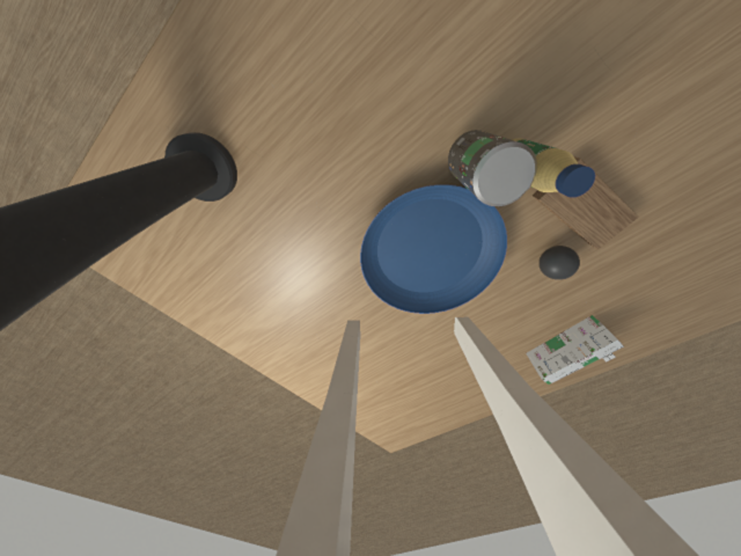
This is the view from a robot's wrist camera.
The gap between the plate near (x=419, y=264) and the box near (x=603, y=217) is 6 centimeters.
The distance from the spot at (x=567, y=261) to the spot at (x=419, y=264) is 23 centimeters.
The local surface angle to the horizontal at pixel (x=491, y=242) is 37°.
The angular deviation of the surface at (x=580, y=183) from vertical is 90°.
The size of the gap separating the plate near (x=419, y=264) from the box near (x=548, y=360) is 24 centimeters.
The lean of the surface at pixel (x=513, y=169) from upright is 90°.
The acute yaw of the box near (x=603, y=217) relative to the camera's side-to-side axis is 34°.
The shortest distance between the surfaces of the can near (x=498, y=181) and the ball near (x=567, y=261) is 17 centimeters.
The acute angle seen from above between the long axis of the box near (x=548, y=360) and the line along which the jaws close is 47°.
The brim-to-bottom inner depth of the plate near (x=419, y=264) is 3 centimeters.
